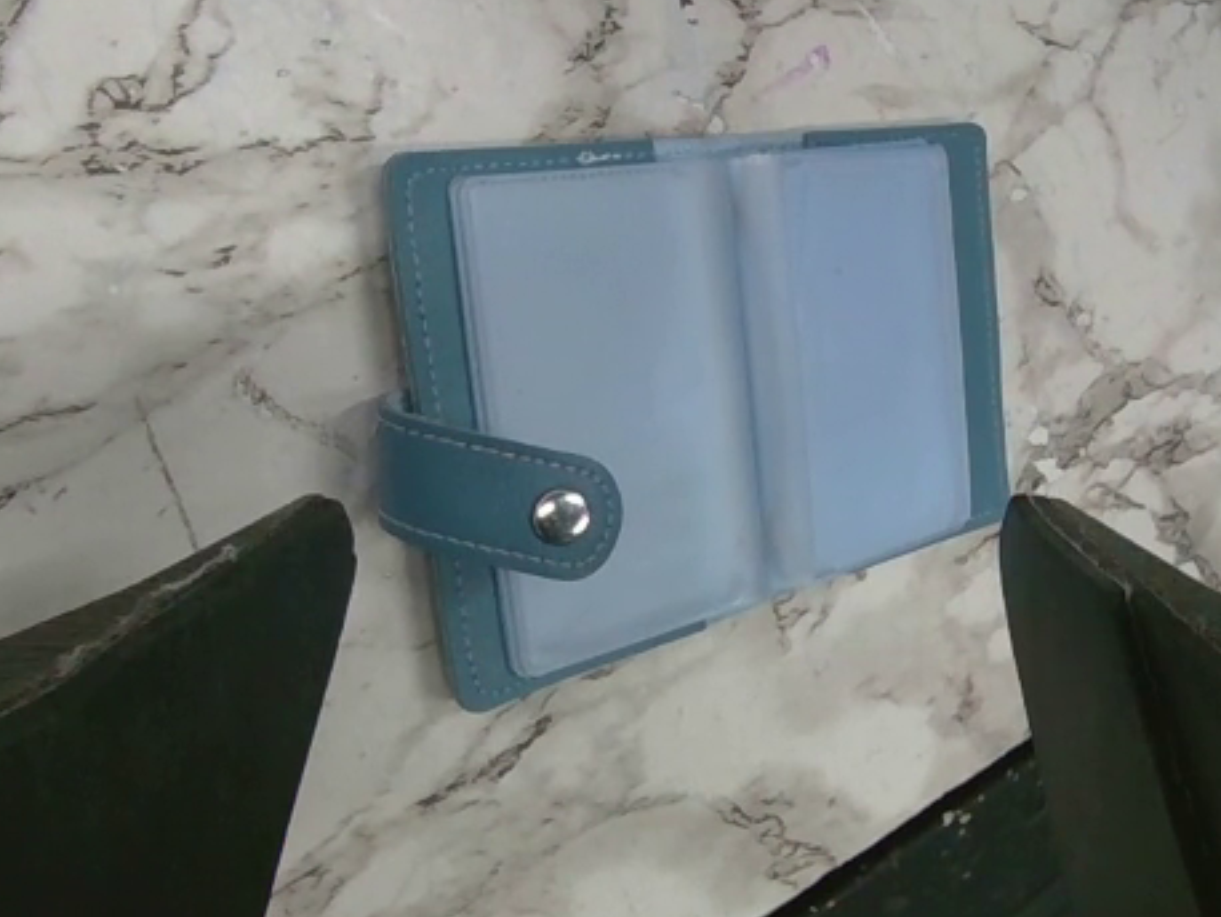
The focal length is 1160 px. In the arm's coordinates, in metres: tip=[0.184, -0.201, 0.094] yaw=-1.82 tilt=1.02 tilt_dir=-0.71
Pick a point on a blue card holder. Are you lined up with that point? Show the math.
Blue card holder: at (689, 430)
Where the gripper would land if lowered vertically: (494, 487)
Error right in the image ≈ 0.052 m
Error up in the image ≈ 0.007 m
Image right, in the arm's axes = (cos(yaw), sin(yaw)) = (cos(-1.82), sin(-1.82)) = (-0.247, -0.969)
Image up, in the arm's axes = (-sin(yaw), cos(yaw)) = (0.969, -0.247)
Move = error right × image right + error up × image up = 0.052 × (-0.247, -0.969) + 0.007 × (0.969, -0.247) = (-0.006, -0.052) m
New position = tip + move = (0.184, -0.201) + (-0.006, -0.052) = (0.178, -0.253) m
Distance to move = √((-0.006)² + (-0.052)²) = 0.052 m
Lined up (within 0.02 m)? 0.052 ≥ 0.02, so no
